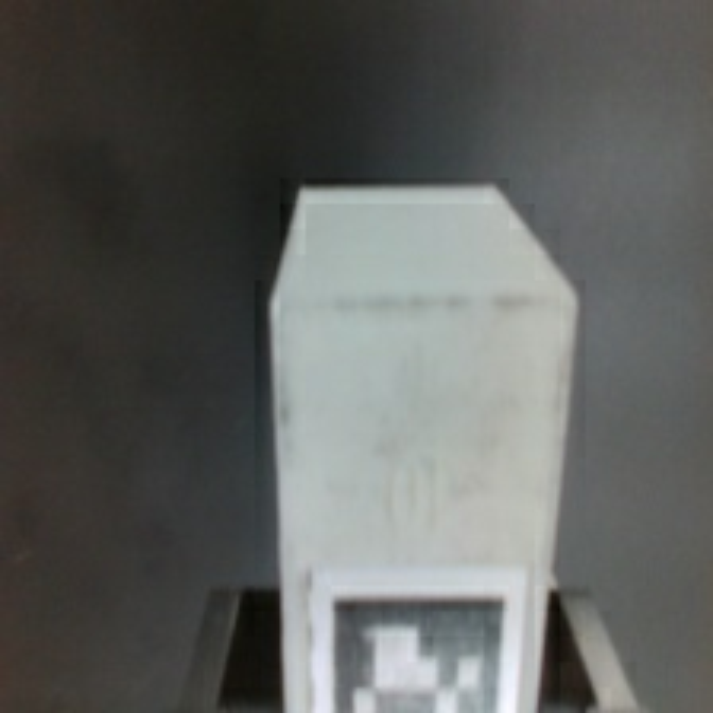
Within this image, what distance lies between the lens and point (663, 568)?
162mm

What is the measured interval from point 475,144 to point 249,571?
0.10 metres

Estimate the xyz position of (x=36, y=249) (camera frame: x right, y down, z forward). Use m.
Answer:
(-0.083, -0.015, 0.129)

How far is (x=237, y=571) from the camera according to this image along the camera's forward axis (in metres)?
0.15

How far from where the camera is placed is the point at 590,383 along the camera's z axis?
0.490ft

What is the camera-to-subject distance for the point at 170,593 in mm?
151

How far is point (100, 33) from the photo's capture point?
121 millimetres

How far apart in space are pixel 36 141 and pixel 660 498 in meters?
0.18

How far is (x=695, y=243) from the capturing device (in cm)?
14.4

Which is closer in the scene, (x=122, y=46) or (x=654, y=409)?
(x=122, y=46)

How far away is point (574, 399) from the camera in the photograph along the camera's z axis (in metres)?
0.15

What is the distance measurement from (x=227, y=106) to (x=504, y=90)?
71 mm

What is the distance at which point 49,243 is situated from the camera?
0.13 m

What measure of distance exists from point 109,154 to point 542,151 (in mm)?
112

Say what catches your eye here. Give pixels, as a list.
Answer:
- stubby white plastic leg (415, 351)
- black-and-white square tag marker (409, 654)

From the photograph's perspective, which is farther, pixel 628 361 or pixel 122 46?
pixel 628 361

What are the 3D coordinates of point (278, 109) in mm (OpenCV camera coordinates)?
(-21, -35, 128)
